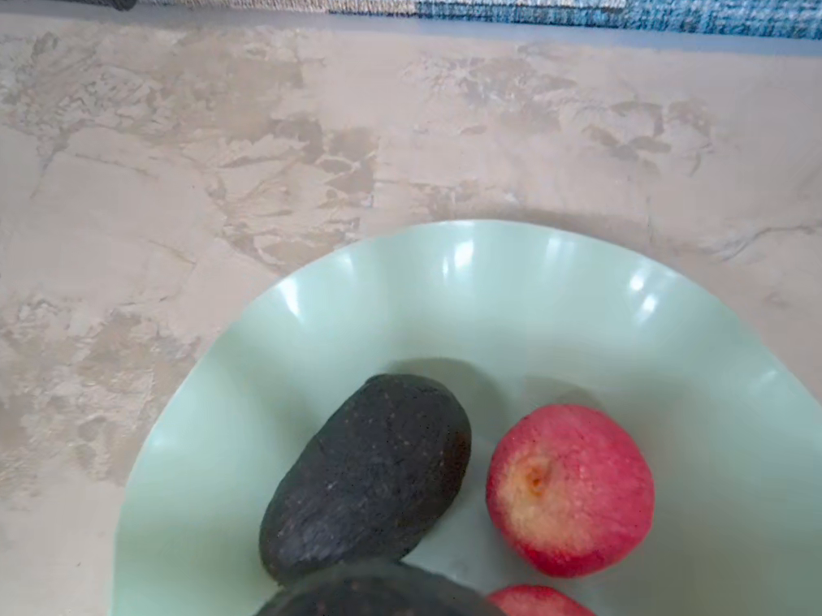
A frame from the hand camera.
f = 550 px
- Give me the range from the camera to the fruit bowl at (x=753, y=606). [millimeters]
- 163 mm.
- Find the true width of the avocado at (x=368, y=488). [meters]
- 0.053 m.
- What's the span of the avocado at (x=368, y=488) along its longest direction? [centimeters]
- 8.9 cm.
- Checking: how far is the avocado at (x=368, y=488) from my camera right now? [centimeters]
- 19.1 cm.
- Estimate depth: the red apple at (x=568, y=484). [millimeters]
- 177 mm.
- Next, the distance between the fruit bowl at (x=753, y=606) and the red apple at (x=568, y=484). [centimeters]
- 6.1 cm.
